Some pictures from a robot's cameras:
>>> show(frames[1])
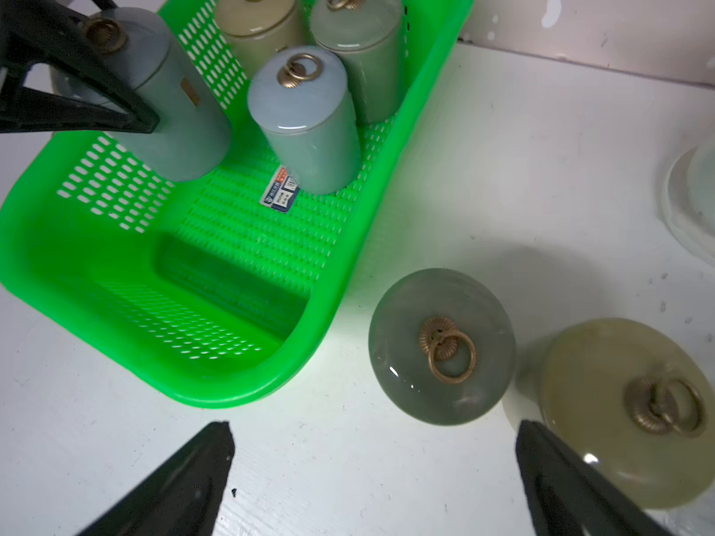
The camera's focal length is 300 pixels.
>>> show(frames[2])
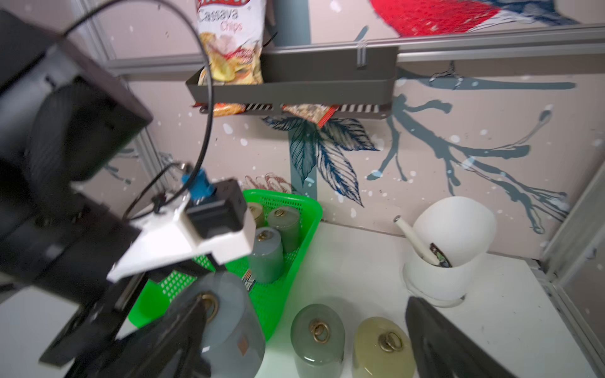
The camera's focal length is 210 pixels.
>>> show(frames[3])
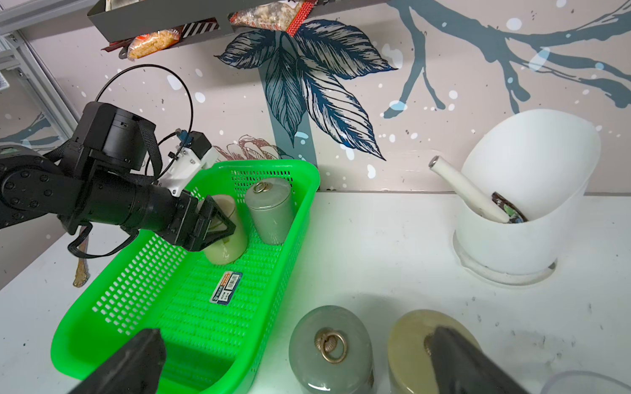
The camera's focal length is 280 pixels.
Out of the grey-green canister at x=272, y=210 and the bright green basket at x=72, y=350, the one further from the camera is the grey-green canister.
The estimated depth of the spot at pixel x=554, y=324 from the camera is 0.350 m.
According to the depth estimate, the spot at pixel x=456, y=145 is 0.531 m from the camera.
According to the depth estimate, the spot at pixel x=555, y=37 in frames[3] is 0.415 m from the camera.
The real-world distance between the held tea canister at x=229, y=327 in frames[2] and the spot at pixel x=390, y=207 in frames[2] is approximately 0.526 m.
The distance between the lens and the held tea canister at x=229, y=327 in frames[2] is 0.180 m.
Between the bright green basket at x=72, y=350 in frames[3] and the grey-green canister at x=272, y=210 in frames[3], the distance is 0.291 m.
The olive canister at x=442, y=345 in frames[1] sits 0.150 m from the camera.
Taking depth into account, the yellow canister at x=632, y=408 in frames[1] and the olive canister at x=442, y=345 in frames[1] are 0.086 m apart.
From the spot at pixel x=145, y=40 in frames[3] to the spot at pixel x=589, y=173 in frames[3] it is 0.518 m.
